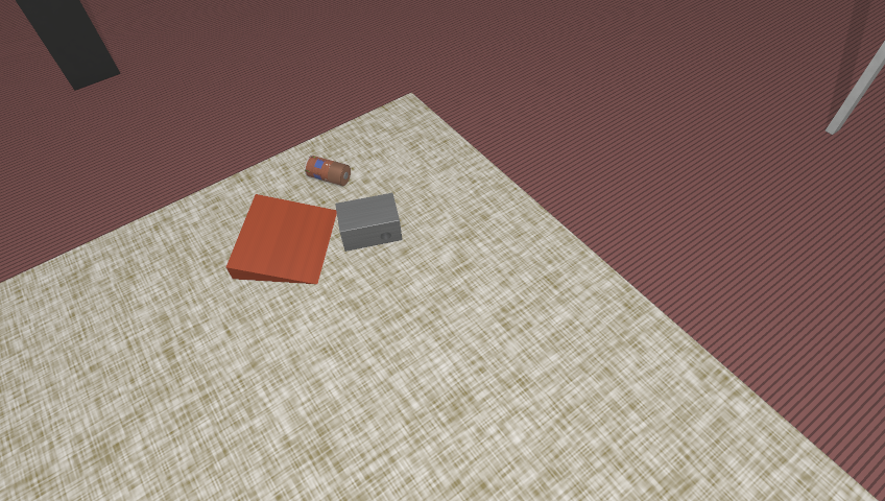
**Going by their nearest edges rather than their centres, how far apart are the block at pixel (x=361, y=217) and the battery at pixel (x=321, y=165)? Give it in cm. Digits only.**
6.5

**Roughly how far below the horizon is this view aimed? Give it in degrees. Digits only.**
52

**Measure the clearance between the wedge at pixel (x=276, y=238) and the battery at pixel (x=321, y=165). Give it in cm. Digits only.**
4.2

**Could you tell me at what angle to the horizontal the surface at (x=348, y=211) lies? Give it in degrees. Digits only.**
0

